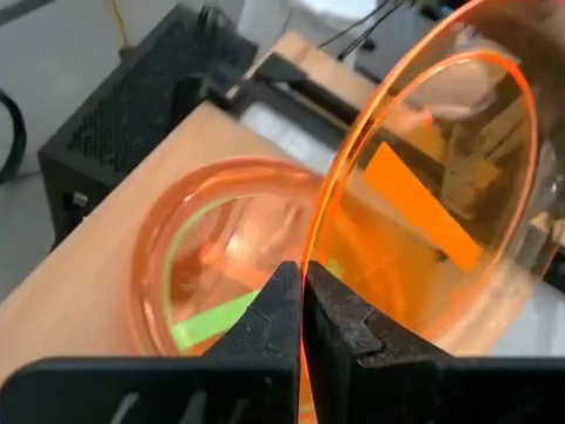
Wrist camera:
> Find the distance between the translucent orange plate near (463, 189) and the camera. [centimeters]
approx. 16.9 centimetres
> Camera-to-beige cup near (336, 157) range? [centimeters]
This image doesn't seem to have a beige cup in it.
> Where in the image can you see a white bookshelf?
There isn't a white bookshelf in this view.
